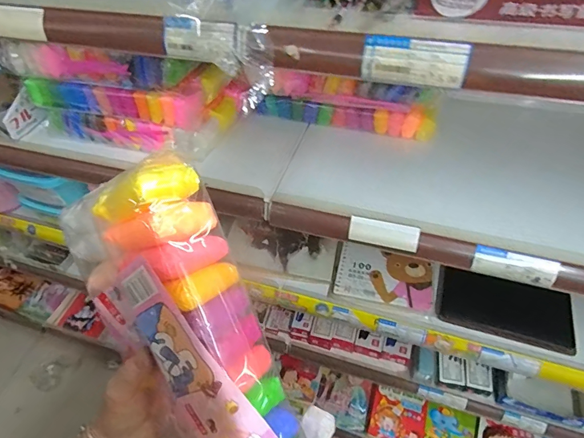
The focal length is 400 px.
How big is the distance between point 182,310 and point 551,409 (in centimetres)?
90.5

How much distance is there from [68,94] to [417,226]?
581 mm

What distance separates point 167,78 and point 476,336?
0.644 metres

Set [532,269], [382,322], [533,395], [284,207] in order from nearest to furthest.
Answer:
[532,269], [284,207], [382,322], [533,395]

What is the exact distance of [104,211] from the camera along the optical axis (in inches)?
10.31

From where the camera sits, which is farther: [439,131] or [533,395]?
[533,395]

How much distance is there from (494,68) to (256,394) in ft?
1.064

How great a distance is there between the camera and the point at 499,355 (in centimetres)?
68.0

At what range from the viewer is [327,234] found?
0.576 meters

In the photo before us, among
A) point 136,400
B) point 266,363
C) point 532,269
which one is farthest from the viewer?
point 532,269

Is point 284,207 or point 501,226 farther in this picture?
point 501,226

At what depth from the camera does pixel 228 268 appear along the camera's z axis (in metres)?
0.268

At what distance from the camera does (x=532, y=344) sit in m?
0.668

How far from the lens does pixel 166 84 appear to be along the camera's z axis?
0.561 m

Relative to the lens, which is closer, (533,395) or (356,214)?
(356,214)

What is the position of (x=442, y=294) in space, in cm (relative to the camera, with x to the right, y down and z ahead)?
(27.4, 13.8, 73.6)

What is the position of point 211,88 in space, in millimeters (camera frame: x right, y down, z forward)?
(-128, -207, 625)

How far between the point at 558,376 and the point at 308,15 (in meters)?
0.673

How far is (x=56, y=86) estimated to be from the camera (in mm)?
636

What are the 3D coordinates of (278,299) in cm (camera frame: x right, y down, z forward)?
(-2.6, 15.6, 77.5)

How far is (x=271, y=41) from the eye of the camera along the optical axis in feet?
1.258

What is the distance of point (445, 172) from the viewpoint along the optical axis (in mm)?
766

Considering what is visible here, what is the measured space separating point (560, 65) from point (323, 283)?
53.4cm
